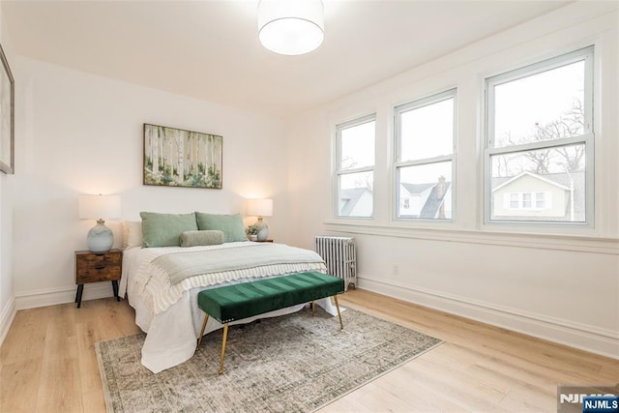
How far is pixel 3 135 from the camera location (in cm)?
244

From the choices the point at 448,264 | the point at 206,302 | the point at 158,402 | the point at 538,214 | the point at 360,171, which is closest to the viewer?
the point at 158,402

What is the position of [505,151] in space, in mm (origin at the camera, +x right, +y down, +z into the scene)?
(1748, -492, 2721)

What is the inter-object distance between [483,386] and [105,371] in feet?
7.52

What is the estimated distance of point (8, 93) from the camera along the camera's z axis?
2.59m

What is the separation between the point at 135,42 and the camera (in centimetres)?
281

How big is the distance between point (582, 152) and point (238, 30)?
2.94m

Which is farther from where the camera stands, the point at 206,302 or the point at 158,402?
the point at 206,302

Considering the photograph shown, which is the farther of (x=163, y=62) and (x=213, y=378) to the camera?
(x=163, y=62)

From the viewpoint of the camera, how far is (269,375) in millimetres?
1888

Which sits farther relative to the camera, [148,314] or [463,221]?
[463,221]

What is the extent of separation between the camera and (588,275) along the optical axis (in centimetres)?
225

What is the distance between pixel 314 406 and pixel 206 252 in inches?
65.5

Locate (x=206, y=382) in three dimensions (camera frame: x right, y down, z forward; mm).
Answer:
(-612, 1046, 1812)

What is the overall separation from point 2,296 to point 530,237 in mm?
4354

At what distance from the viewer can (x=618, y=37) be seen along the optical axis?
2.13 meters

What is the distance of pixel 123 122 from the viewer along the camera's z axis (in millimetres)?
3703

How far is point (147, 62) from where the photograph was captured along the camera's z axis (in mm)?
3197

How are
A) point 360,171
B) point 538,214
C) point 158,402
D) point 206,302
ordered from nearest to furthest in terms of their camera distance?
point 158,402 < point 206,302 < point 538,214 < point 360,171

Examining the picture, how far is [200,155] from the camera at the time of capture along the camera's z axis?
425 cm

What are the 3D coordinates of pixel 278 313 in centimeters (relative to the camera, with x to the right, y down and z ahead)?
(-28, 96, 272)

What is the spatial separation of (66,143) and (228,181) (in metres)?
1.93

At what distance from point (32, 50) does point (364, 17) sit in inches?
126
